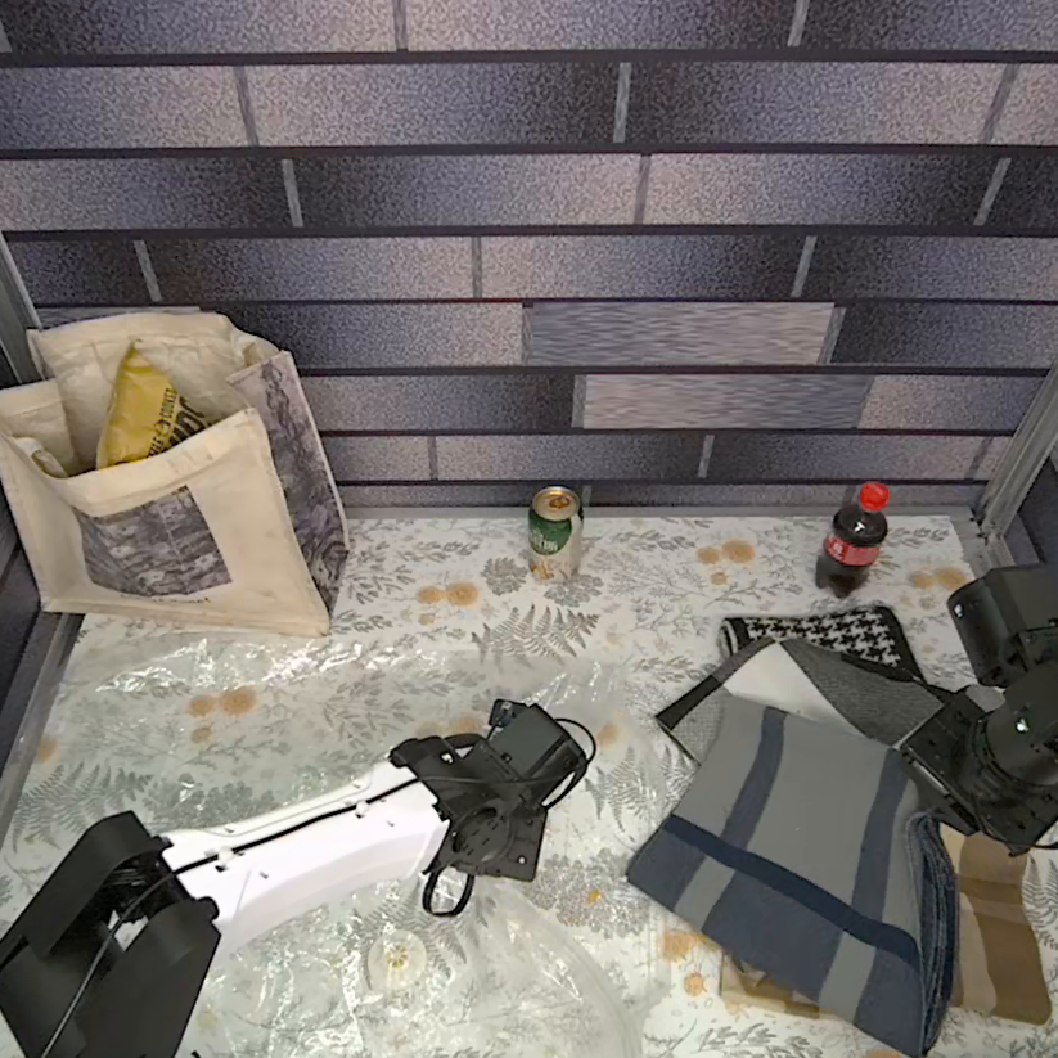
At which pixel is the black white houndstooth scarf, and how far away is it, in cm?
(874, 635), 105.9 cm
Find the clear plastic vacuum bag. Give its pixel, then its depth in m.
(522, 982), 0.856 m
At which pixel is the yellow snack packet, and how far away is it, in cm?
(143, 415), 99.7 cm
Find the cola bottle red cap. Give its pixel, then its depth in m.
(849, 557), 1.092 m
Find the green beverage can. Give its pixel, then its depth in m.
(558, 512), 1.088 m
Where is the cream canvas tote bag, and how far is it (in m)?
(237, 526), 1.008 m
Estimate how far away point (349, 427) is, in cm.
117.1
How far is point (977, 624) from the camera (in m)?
0.60
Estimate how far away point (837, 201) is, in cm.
95.6
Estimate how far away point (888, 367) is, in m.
1.12
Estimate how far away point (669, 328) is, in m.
1.07
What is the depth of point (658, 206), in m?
0.96
